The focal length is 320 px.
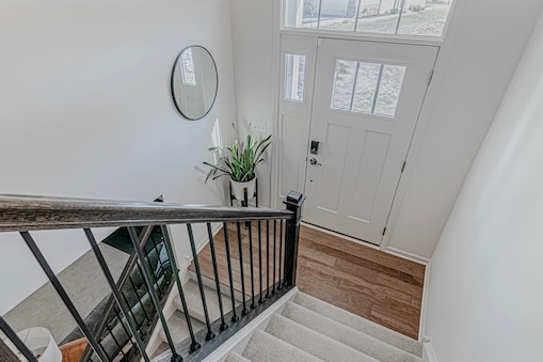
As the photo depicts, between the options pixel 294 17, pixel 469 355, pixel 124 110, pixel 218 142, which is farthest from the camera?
pixel 218 142

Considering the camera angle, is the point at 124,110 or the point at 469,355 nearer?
the point at 469,355

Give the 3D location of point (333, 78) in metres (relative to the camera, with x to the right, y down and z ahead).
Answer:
(0.55, -0.91, 2.89)

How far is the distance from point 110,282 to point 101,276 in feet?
5.84

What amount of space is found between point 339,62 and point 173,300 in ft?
8.75

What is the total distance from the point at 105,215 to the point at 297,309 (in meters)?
2.03

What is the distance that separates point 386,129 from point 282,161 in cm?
118

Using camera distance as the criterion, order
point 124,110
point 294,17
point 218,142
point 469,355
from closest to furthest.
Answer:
point 469,355 < point 124,110 < point 294,17 < point 218,142

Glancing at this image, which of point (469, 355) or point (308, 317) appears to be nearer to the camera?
point (469, 355)

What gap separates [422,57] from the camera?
8.11ft

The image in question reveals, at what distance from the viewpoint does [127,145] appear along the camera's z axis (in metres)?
2.20

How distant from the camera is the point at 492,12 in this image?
213 cm

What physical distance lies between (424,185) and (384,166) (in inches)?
15.1

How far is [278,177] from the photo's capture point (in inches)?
148

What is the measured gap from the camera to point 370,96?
2848 mm

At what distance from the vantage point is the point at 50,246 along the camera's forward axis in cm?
179

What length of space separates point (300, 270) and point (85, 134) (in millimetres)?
2340

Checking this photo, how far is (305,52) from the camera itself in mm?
2866

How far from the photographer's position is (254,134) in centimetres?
357

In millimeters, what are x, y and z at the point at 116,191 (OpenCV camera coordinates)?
(-1068, 74, 2182)

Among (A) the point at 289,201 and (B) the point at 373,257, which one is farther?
(B) the point at 373,257

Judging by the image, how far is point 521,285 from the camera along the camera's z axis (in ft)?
4.35

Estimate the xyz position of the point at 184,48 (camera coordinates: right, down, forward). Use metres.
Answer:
(-0.70, -1.05, 2.54)
